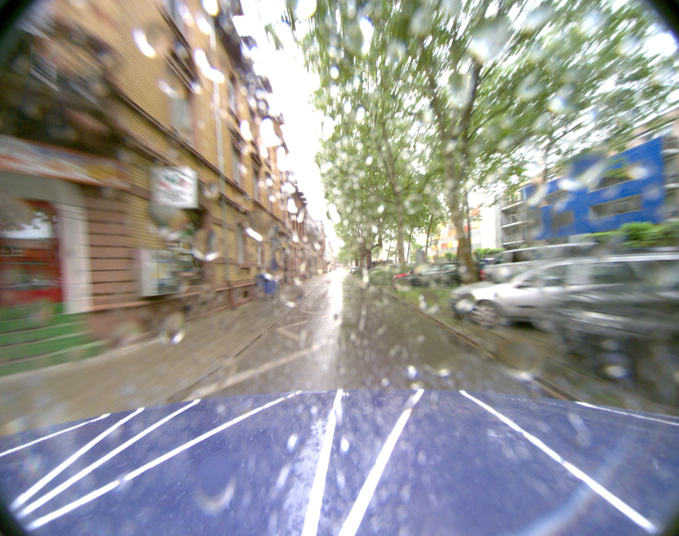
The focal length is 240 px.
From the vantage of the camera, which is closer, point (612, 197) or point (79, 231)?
point (79, 231)

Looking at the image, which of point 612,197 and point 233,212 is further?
point 612,197

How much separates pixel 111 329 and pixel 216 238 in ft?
14.7

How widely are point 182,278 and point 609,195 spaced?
36896mm

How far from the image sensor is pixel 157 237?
5684 millimetres

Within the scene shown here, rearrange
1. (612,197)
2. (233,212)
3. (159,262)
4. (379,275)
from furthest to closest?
1. (612,197)
2. (379,275)
3. (233,212)
4. (159,262)

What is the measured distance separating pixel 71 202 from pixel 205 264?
3728 mm

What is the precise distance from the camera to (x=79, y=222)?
14.1 ft

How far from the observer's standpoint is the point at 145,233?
5.38 m

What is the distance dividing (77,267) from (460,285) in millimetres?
7579

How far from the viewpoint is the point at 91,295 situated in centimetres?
441

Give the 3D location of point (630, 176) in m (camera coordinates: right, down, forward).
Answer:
(25.46, -8.26, 20.92)

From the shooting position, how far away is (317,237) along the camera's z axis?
4666 centimetres

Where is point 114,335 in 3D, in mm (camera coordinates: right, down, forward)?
(-4368, 1251, 4607)

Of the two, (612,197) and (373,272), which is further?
(612,197)

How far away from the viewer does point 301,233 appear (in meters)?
28.3

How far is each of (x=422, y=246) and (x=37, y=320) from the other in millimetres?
80448

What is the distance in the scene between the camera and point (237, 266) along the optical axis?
10.3 metres

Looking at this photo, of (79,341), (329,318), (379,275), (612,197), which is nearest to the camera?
(79,341)

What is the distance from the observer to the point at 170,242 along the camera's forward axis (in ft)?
21.4

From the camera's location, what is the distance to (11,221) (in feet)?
14.4

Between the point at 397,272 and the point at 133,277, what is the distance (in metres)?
9.98

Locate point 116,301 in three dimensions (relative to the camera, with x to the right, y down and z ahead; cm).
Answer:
(-437, 60, 465)
